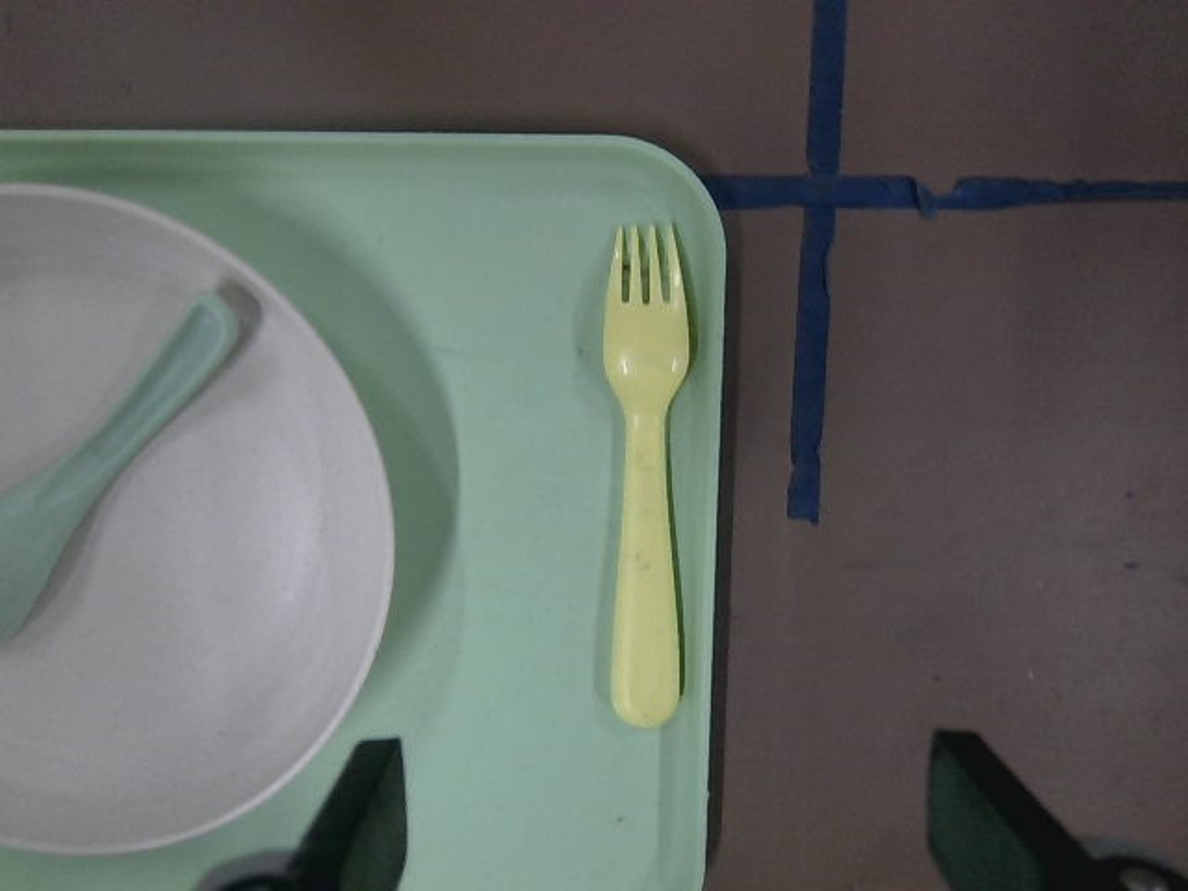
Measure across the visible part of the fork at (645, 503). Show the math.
Actual size ≈ 15.8 cm
Edge pixels: (645, 231), (645, 726)
Size in the image = 726 − 231 = 495 px
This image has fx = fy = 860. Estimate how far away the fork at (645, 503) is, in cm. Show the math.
Distance from the camera = focal length × actual size / size in the image = 860 × 15.8 / 495 = 27.5 cm
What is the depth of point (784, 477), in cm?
27.8
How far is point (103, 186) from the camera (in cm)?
25.8
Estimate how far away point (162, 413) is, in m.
0.264
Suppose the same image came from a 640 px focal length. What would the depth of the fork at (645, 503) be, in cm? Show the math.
Distance from the camera = focal length × actual size / size in the image = 640 × 15.8 / 495 = 20.4 cm
